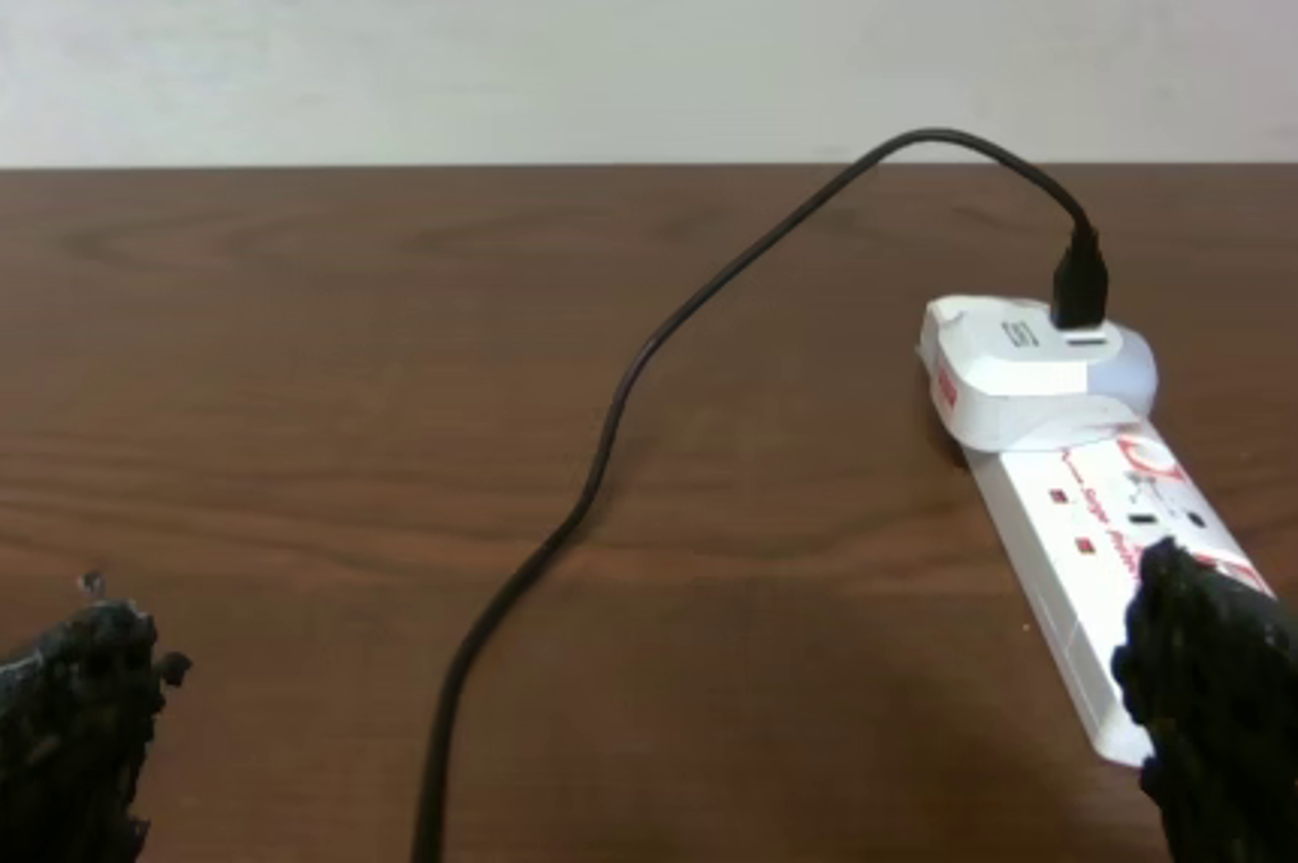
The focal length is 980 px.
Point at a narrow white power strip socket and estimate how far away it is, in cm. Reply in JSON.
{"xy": [1039, 393], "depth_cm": 32.3}
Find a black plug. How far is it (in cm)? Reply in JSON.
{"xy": [1079, 303], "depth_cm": 33.2}
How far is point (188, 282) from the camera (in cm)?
50.2
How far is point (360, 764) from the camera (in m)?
0.269
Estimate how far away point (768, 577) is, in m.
0.324
